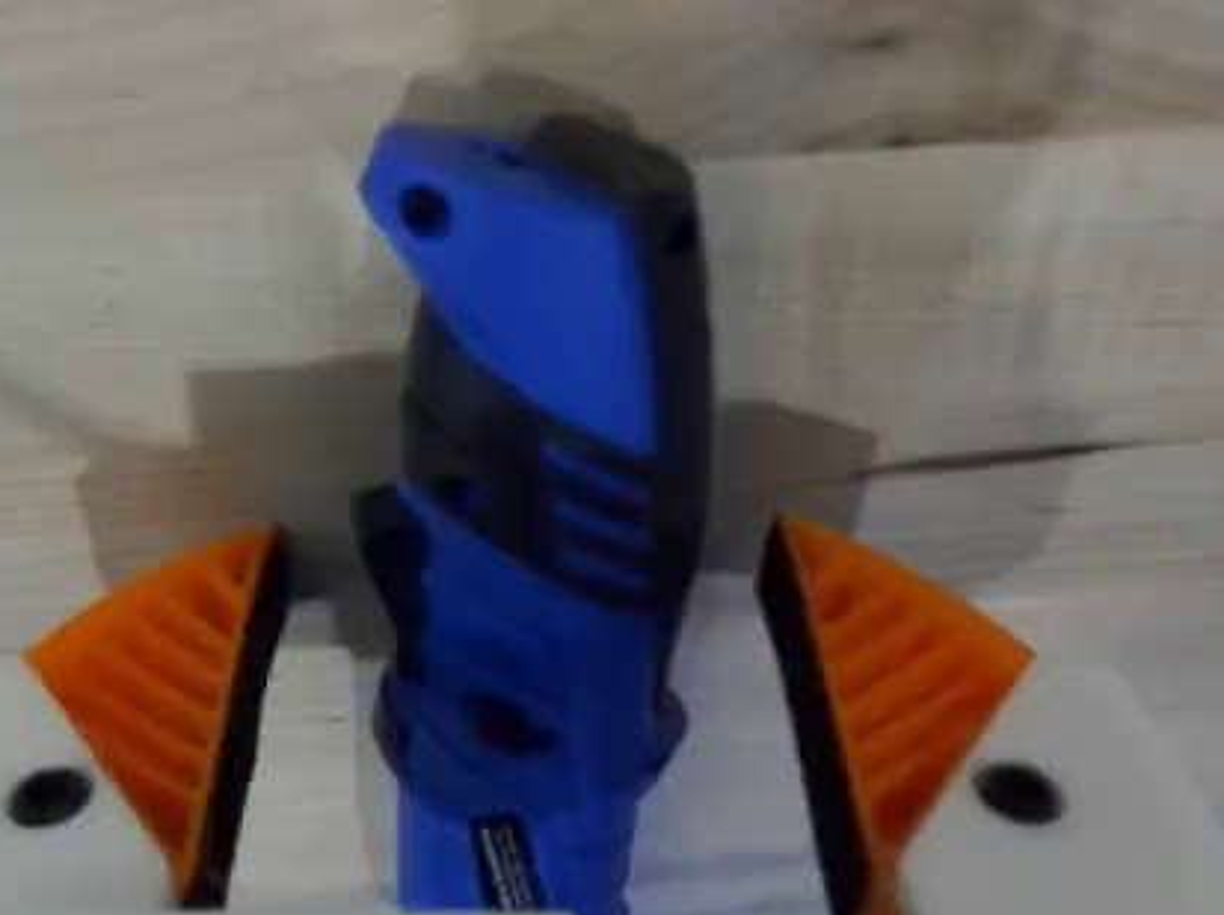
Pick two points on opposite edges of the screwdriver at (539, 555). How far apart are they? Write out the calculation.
True span ≈ 5.3 cm
Opposite edges: (359, 552), (699, 558)
Span in pixels = √((699 - 359)² + (558 - 552)²) = 340 px
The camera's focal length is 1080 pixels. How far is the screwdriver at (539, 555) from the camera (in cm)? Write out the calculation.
Distance from the camera = focal length · true span / span in pixels = 1080 · 5.3 / 340 = 16.8 cm
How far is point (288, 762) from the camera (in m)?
0.233
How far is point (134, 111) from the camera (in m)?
0.155
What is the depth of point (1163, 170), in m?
0.169
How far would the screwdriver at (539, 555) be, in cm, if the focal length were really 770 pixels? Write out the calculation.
Distance from the camera = focal length · true span / span in pixels = 770 · 5.3 / 340 = 12.0 cm
